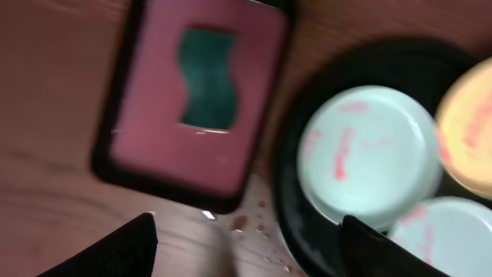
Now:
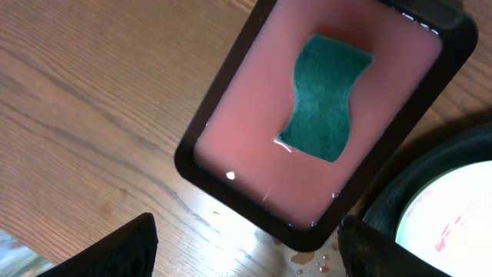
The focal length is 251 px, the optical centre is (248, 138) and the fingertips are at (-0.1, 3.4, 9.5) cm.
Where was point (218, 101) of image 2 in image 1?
[118, 107]
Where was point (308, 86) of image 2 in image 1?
[194, 73]
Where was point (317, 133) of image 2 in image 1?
[211, 109]
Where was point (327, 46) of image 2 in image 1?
[198, 38]
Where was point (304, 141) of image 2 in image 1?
[203, 119]
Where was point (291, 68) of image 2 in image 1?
[176, 63]
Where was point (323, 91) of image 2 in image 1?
[205, 74]
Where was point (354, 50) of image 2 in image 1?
[219, 35]
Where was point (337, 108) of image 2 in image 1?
[220, 84]
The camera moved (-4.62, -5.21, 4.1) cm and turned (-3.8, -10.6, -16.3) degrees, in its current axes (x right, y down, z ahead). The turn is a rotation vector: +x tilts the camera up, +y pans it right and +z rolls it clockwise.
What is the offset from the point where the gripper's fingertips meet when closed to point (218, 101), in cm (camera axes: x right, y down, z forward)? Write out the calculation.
Same point in image 1: (118, 107)
Lens distortion: small
Without the rotation = (118, 107) rotated by (3.8, 10.6, 16.3) degrees = (185, 66)
Parallax in y = 66 - 101 = -35 px
Pixels from centre = 66 - 138 = -72 px
Depth = (focal length × move down - pixels from centre × move ahead) / parallax = (251 × (-5.21) - (-72) × 4.1) / (-35) = (-1307.71 - (-295.2)) / (-35) = -1012.51 / (-35) = 28.9 cm
Right of the camera = (x - centre x) × depth / focal length = (218 - 248) × 28.9 / 251 = -3.5 cm
Down from the camera = (y - centre y) × depth / focal length = (101 - 138) × 28.9 / 251 = -4.3 cm
Offset = (right, down, depth) - fingertips = (-3.5, -4.3, 28.9) - (-0.1, 3.4, 9.5) = (-3.4, -7.7, 19.4) cm
Between the fingers? no
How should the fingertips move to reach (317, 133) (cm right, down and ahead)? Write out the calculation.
Same point in image 1: (211, 109)
Lens distortion: small
Without the rotation = (211, 109) rotated by (3.8, 10.6, 16.3) degrees = (269, 90)
Parallax in x = 269 - 317 = -48 px
Pixels from centre = 269 - 248 = 21 px
Depth = (focal length × move right - pixels from centre × move ahead) / parallax = (251 × (-4.62) - 21 × 4.1) / (-48) = (-1159.62 - 86.1) / (-48) = -1245.72 / (-48) = 26.0 cm
Right of the camera = (x - centre x) × depth / focal length = (317 - 248) × 26.0 / 251 = 7.1 cm
Down from the camera = (y - centre y) × depth / focal length = (133 - 138) × 26.0 / 251 = -0.5 cm
Offset = (right, down, depth) - fingertips = (7.1, -0.5, 26.0) - (-0.1, 3.4, 9.5) = (7.2, -3.9, 16.5) cm
Between the fingers? no
